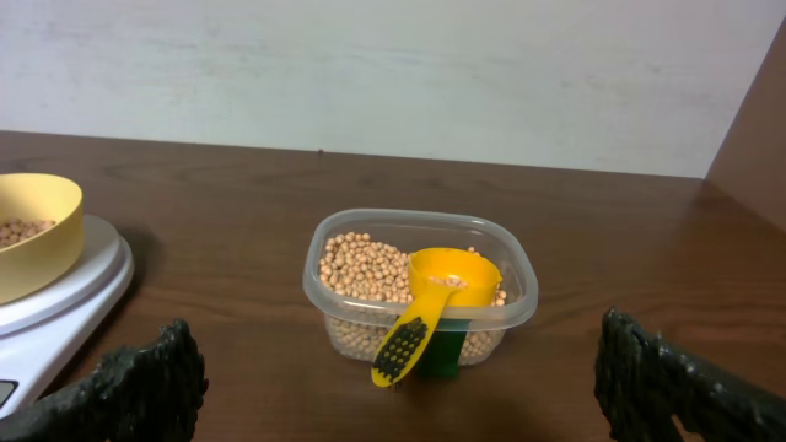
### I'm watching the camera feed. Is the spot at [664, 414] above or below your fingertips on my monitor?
Below

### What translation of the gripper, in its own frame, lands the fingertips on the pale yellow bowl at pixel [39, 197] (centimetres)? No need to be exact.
left 27 / down 4 / forward 21

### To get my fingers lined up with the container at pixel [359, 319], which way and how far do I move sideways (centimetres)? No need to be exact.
left 2

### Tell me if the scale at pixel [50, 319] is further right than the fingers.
Nope

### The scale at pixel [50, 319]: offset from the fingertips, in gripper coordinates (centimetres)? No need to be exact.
left 23 / down 10 / forward 14

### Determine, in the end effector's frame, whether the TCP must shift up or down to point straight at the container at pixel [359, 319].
down

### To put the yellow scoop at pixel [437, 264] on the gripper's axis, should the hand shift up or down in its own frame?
down

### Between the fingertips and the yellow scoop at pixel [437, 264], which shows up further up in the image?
The yellow scoop at pixel [437, 264]

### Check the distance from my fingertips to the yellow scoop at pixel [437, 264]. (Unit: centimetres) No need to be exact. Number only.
22

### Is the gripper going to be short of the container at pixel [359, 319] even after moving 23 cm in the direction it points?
Nope

